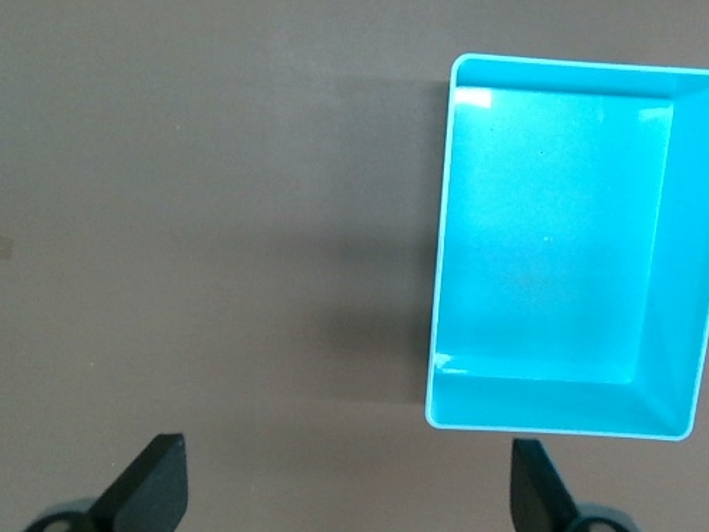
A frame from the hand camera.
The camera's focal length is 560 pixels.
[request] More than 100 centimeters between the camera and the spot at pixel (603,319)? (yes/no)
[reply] no
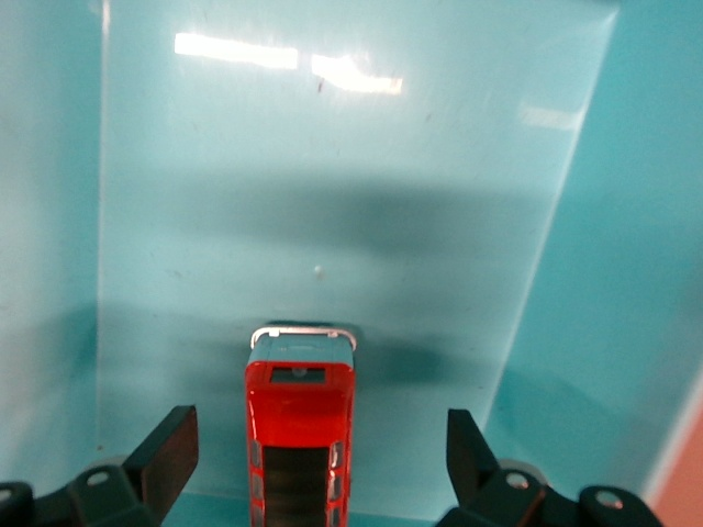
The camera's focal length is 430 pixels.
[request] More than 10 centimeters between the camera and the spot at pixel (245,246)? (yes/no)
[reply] yes
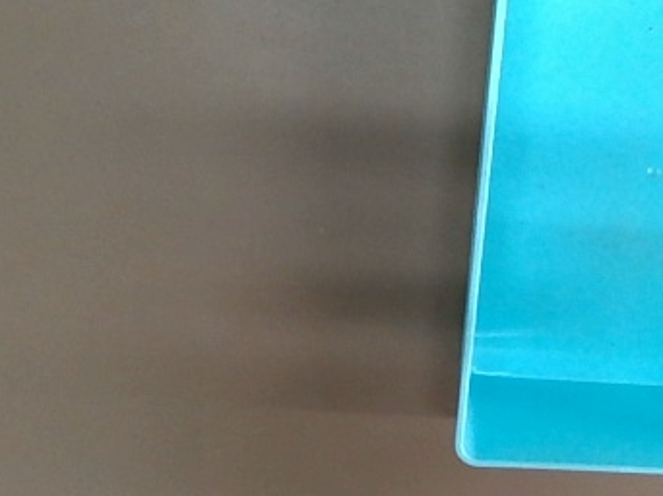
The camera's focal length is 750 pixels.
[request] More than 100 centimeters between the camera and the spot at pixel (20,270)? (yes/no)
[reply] no
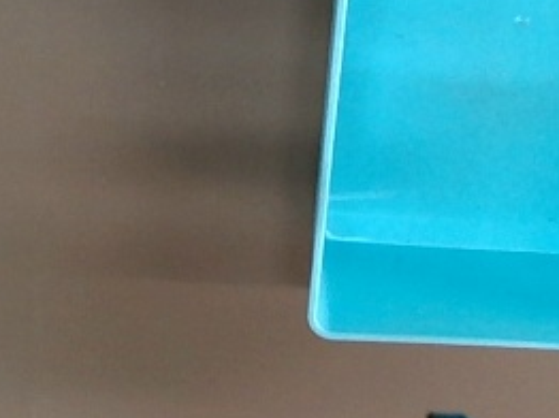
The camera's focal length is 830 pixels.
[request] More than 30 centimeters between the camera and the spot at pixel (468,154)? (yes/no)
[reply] yes
